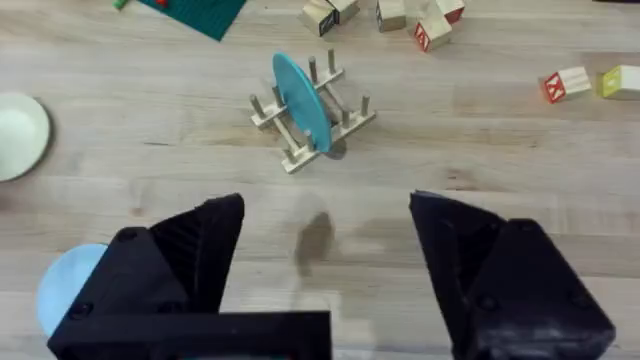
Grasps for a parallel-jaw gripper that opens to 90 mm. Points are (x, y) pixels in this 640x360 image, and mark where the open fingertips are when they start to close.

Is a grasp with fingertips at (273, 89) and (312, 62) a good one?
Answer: Yes

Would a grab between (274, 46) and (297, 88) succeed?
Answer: No

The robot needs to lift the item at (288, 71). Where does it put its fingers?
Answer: [[265, 83], [305, 52]]

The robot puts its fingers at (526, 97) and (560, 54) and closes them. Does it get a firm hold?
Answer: No

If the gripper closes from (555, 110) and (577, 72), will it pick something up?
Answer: Yes

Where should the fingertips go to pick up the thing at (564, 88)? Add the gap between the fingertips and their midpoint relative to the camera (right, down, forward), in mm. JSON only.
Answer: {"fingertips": [[543, 73], [581, 104]], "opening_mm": 58, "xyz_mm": [289, -105, 444]}

